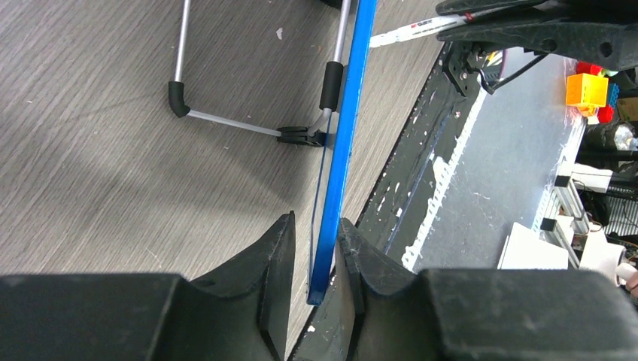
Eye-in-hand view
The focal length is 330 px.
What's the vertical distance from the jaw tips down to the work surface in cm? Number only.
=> 15.1
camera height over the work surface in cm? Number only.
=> 27.0
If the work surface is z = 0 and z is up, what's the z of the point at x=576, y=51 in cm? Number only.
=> 20.8
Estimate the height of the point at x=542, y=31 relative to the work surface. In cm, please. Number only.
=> 19.2
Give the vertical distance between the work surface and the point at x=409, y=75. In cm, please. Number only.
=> 0.0
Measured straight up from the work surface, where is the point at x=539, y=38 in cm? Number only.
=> 19.0
